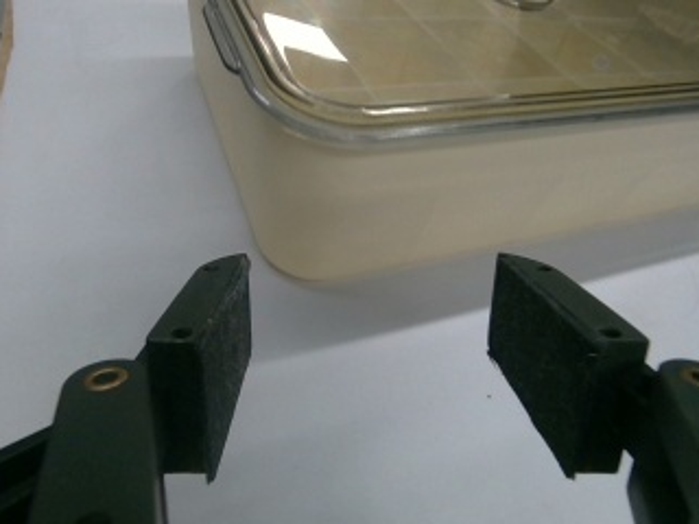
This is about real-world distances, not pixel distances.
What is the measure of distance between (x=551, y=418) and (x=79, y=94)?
264 millimetres

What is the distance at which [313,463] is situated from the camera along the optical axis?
0.146 meters

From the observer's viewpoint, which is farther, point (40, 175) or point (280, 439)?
point (40, 175)

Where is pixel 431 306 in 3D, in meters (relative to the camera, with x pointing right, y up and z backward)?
(0.033, -0.018, -0.195)

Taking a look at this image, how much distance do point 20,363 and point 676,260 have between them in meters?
0.290

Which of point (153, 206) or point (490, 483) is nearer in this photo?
point (490, 483)

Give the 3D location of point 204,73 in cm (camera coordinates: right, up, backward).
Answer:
(-7.6, 9.9, -24.2)

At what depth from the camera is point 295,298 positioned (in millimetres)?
184

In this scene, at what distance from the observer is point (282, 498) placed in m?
0.138

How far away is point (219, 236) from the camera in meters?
0.197

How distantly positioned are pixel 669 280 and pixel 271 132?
0.684 feet

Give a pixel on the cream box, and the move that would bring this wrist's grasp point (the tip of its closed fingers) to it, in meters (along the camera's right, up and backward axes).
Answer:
(470, 186), offset (0.038, 0.032, -0.053)

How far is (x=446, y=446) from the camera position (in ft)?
0.521

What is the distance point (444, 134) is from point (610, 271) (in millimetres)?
140

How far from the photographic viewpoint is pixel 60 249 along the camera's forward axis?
0.177 meters

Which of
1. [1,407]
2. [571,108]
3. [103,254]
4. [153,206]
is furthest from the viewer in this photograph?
[153,206]

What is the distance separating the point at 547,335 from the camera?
85 millimetres

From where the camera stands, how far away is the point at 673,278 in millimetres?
238
